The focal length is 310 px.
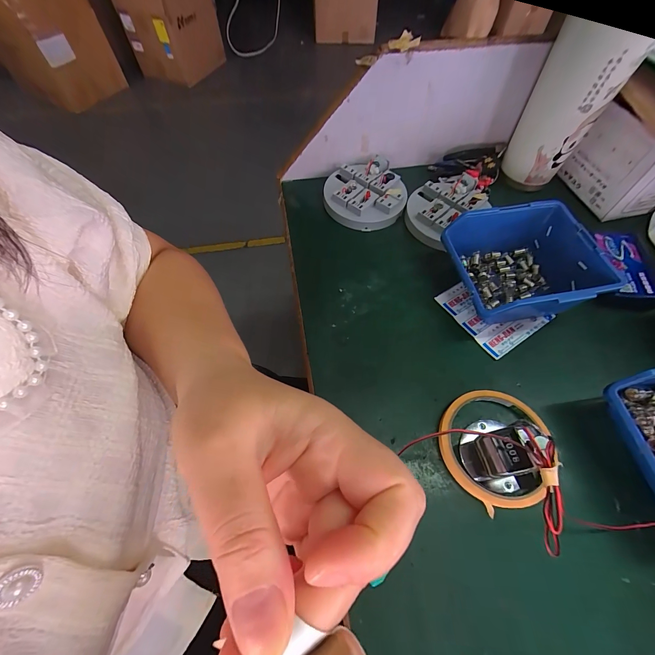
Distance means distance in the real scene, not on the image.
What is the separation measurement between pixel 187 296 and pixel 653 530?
38.6 cm

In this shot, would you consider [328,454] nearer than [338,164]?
Yes

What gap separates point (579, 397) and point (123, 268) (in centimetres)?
39.4

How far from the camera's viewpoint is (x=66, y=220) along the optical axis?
17.5cm

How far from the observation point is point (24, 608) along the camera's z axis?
14.9 cm

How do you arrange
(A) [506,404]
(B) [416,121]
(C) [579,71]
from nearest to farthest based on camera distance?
1. (A) [506,404]
2. (C) [579,71]
3. (B) [416,121]

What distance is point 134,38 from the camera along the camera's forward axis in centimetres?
170.3

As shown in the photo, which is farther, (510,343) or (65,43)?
(65,43)

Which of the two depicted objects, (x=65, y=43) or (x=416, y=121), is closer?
(x=416, y=121)

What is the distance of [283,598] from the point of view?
0.091m

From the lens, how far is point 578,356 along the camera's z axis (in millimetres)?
303

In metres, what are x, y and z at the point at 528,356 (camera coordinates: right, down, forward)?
(0.194, 0.028, 0.302)

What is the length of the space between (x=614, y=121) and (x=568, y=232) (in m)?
0.179

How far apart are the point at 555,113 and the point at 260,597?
48.0 cm

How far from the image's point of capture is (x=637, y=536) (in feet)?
0.745

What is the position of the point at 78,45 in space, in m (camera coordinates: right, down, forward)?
(-1.328, -1.504, 1.662)

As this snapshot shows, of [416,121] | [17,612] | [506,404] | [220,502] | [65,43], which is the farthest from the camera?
[65,43]

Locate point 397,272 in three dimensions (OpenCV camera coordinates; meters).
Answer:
(0.078, -0.062, 0.350)

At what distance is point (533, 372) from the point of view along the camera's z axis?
0.965ft

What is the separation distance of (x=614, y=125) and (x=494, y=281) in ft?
0.796

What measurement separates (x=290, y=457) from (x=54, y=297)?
0.543 ft

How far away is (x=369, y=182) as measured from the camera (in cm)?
39.1

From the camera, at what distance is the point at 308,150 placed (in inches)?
15.63
